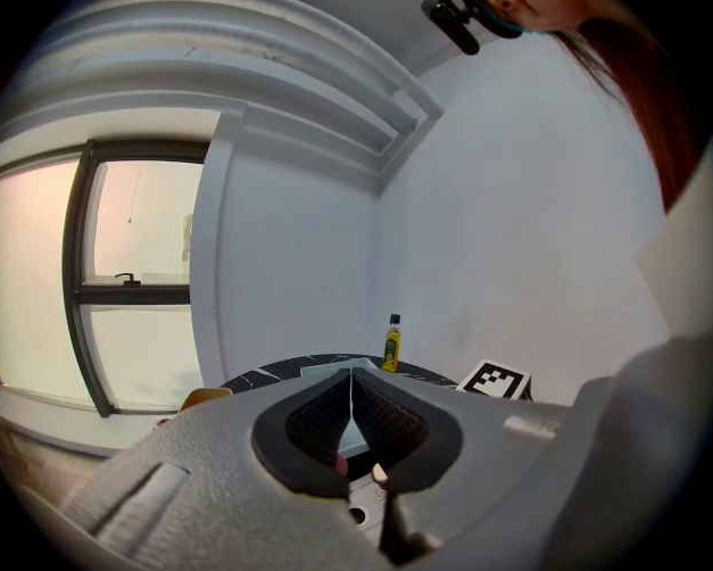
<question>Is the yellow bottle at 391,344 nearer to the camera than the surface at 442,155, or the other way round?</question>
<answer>yellow bottle at 391,344</answer>
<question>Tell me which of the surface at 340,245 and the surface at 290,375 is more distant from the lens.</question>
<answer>surface at 340,245</answer>
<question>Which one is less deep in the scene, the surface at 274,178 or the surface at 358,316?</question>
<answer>surface at 274,178</answer>
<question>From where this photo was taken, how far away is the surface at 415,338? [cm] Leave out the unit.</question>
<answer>94.1</answer>
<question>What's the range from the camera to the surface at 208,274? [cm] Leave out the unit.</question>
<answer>60.7</answer>
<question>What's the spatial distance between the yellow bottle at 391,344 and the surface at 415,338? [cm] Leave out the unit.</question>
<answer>43.9</answer>
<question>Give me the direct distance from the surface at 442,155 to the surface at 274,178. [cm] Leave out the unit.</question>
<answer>91.8</answer>
